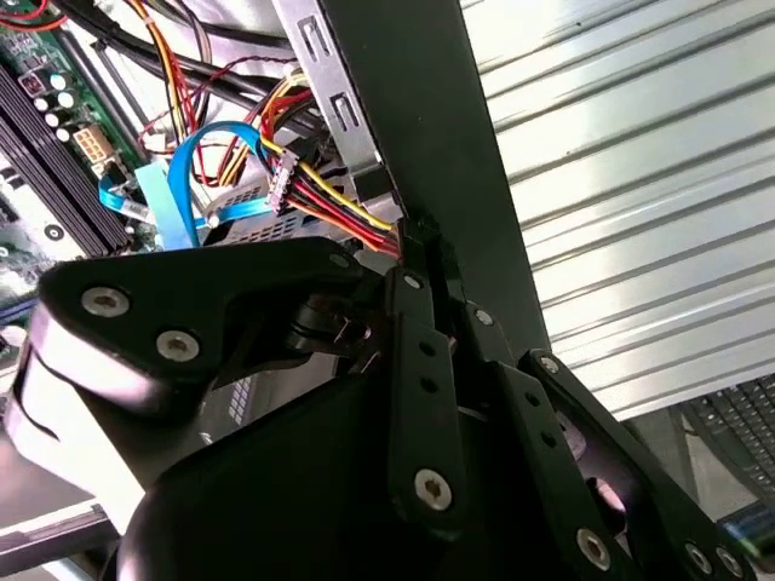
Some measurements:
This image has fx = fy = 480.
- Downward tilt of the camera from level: 58°
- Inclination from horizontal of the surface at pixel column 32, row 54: 7°
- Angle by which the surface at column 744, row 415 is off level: 4°
